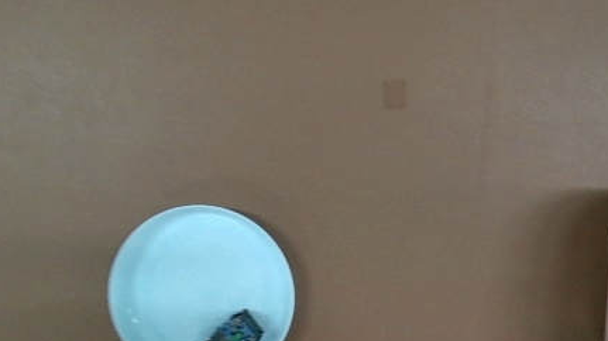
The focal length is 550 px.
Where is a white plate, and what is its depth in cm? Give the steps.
Location: (196, 265)
Edge pixels: (109, 295), (294, 295)
Apparent size = 294 - 109 = 185 px
True size: about 18.6 cm
Depth = focal length * true size / apparent size = 550 * 18.6 / 185 = 55.3 cm
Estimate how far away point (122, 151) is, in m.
0.553
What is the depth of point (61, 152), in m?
0.552
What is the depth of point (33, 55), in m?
0.543
